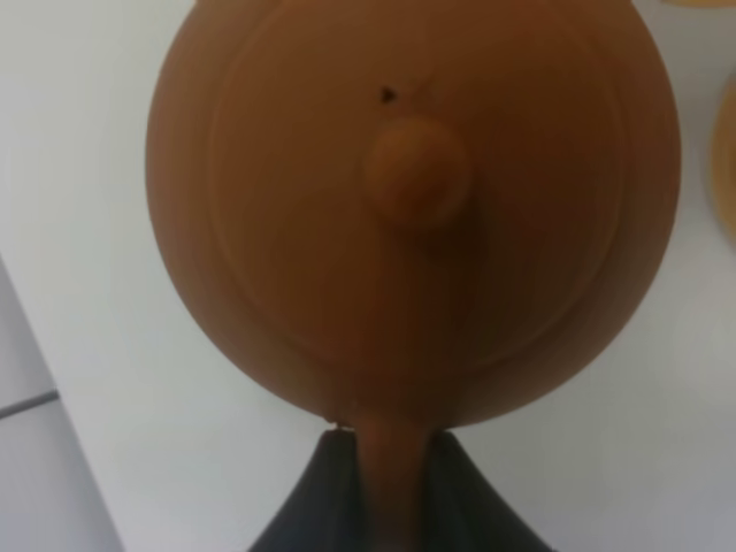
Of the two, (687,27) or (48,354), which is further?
(48,354)

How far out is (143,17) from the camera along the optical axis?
0.727 feet

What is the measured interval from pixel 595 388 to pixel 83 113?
0.187m

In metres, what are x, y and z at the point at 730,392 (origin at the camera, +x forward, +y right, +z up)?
(0.181, 0.093, -0.030)

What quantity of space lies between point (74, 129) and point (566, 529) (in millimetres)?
208

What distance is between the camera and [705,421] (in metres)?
0.187

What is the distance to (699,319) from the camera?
0.180m

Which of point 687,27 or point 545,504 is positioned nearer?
point 687,27

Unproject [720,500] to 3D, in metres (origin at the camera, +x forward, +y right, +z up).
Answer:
(0.191, 0.096, -0.062)

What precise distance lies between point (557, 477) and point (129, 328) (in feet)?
0.502

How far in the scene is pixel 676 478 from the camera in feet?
0.643

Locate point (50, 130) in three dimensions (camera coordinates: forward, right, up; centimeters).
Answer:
(24.8, -11.1, 5.0)

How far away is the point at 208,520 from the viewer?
25.0 centimetres

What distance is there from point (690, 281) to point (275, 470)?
0.460ft

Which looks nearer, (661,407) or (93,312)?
(661,407)

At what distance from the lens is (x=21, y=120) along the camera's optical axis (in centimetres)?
25.4

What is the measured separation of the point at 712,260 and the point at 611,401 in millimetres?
49

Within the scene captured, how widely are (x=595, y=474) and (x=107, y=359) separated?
0.172 meters

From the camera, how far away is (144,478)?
0.259 meters

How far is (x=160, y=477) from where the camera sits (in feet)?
0.838

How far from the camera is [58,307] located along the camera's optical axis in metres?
0.265
